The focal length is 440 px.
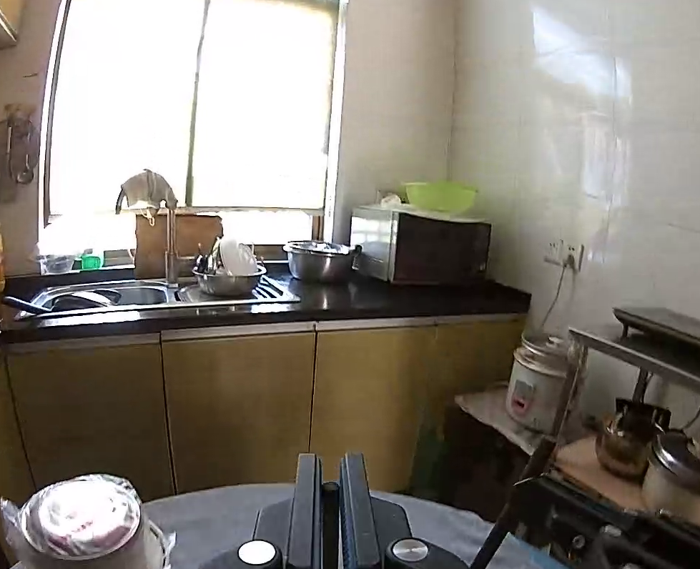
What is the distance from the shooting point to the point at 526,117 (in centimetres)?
157.3

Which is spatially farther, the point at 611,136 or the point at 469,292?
the point at 469,292

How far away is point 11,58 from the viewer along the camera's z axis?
1.09m

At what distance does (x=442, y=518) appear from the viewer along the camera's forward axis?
2.053 ft

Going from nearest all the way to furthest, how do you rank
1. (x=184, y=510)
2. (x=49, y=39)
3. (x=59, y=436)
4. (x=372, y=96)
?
(x=184, y=510) < (x=59, y=436) < (x=49, y=39) < (x=372, y=96)

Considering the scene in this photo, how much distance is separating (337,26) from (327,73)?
0.24 metres

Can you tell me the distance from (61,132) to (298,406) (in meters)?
1.32

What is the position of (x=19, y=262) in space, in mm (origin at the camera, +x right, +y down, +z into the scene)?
(-1179, -129, 1262)

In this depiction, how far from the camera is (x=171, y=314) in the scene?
1.04m

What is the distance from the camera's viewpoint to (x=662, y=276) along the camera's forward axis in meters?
1.09

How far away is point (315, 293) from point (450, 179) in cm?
98.4

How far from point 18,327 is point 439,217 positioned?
1.35 m

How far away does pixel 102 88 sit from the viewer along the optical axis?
135.4cm

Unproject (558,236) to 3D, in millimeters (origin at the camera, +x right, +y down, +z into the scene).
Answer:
(750, -195, 1459)

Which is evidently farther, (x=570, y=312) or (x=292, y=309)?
(x=570, y=312)

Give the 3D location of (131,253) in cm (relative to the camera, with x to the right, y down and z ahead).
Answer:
(-81.1, -13.9, 150.8)

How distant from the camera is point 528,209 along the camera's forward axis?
5.199ft

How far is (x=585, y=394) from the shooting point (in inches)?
51.24

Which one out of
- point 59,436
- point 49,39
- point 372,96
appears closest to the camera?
point 59,436

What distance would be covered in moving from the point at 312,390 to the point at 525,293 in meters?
0.91

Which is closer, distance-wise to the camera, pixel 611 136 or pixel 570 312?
pixel 611 136

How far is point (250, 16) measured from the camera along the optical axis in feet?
5.08

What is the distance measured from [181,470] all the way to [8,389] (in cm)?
54.6
